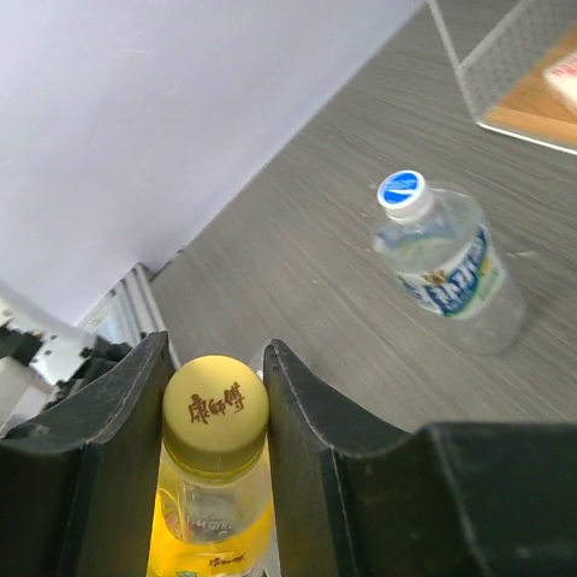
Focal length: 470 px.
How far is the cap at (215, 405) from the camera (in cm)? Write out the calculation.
Physical size: about 3.1 cm
Endpoints: (215, 356), (215, 474)
Size in the image = 474 - 356 = 118 px
Depth = focal length * physical size / size in the image = 470 * 3.1 / 118 = 12.3 cm
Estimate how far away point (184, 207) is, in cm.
84.3
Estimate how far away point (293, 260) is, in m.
0.62
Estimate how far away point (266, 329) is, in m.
0.59
